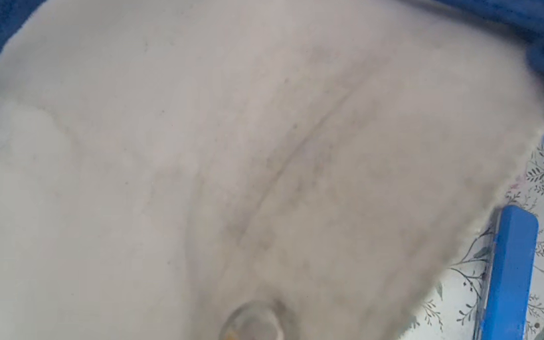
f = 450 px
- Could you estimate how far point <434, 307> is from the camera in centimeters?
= 47.2
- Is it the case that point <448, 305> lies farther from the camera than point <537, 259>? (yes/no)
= no
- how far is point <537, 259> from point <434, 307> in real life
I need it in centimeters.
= 16.1
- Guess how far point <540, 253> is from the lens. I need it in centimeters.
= 55.7
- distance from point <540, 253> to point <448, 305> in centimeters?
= 15.0
